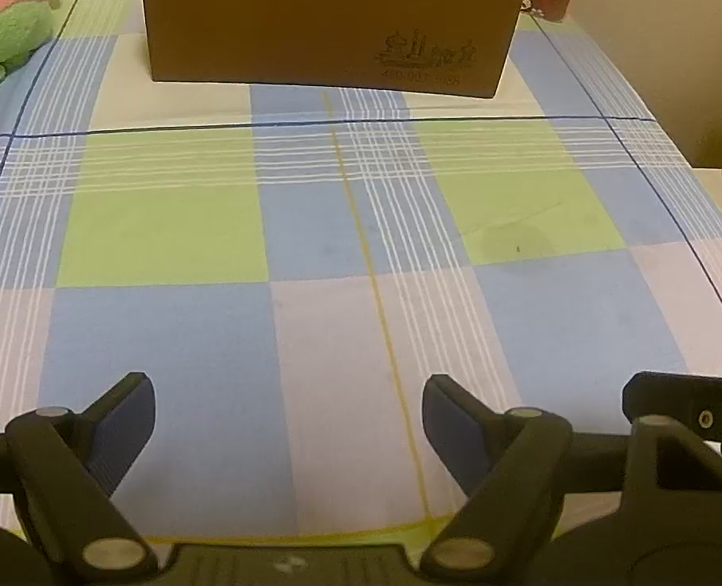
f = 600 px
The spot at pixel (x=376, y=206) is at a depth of 45.8 cm.
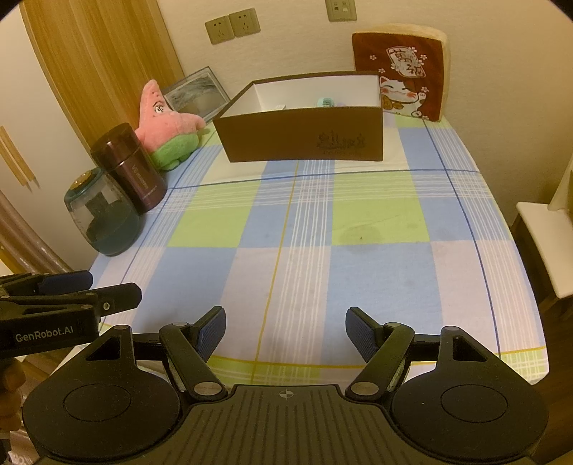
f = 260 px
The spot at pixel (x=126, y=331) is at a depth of 7.9 cm.
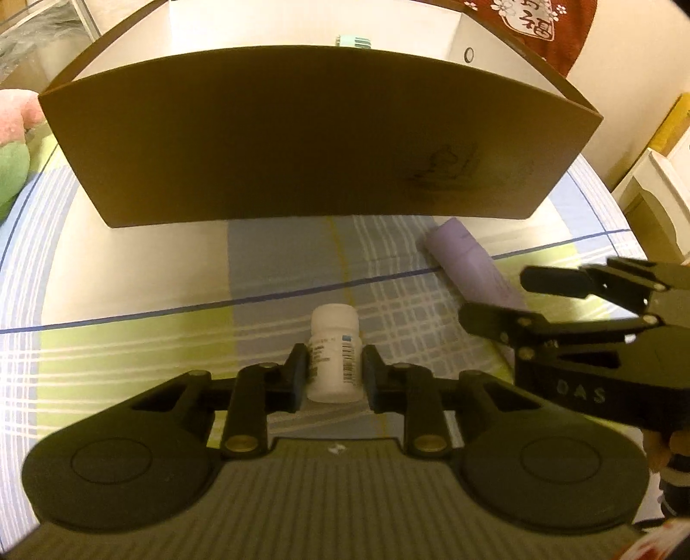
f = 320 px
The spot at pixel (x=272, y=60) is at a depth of 11.2 cm.
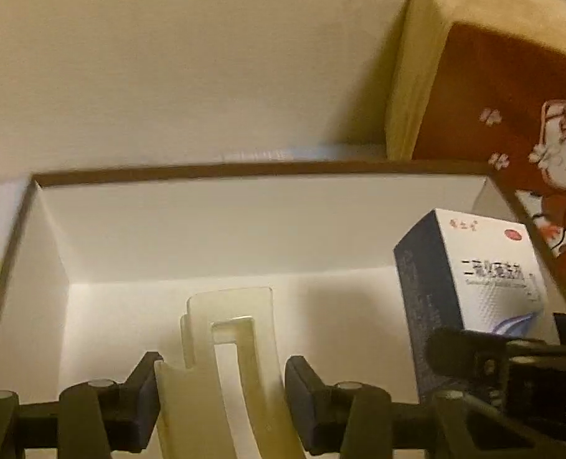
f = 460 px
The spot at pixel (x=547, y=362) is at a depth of 11.5 cm.
